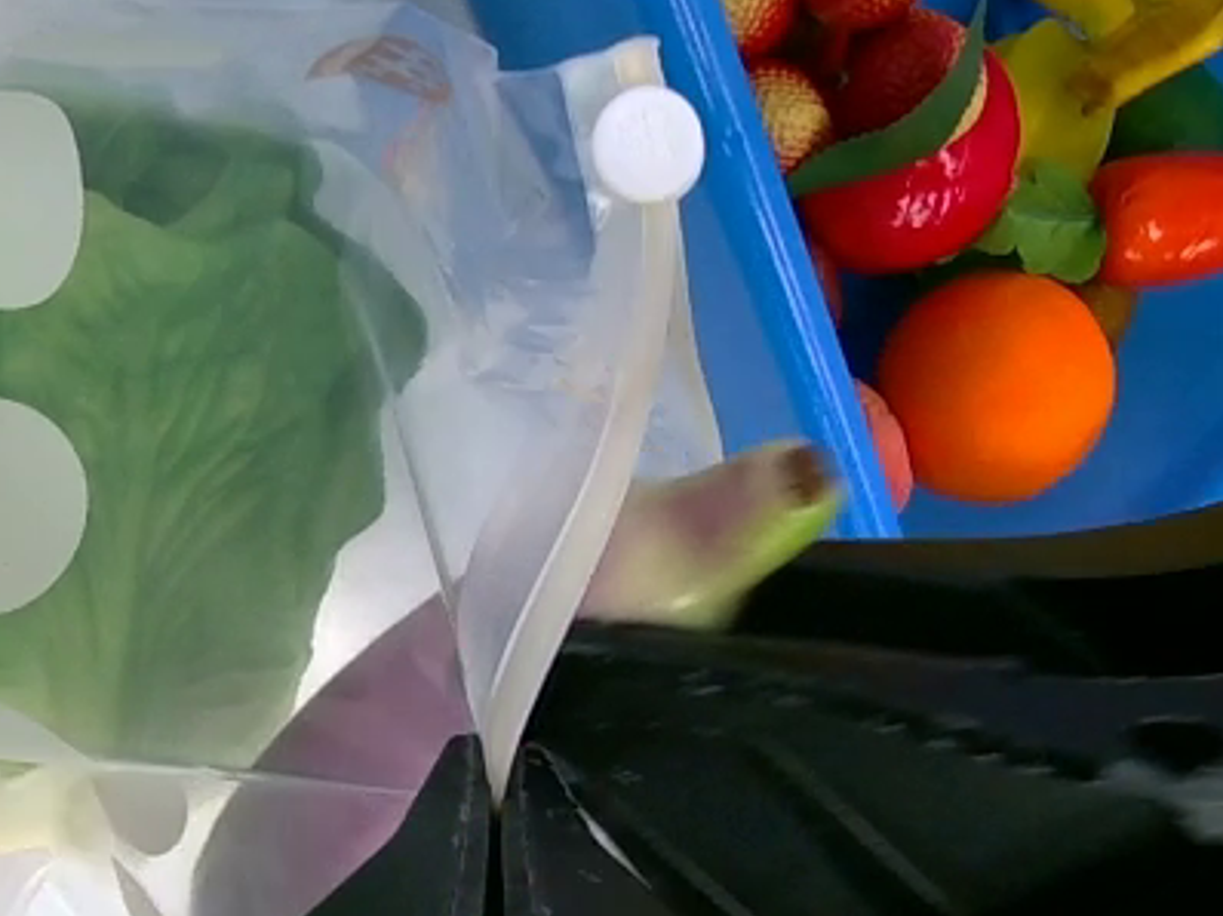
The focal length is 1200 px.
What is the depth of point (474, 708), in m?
0.148
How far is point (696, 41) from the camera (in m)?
0.241
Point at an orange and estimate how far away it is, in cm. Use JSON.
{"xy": [997, 370], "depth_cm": 37.1}
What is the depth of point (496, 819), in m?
0.116
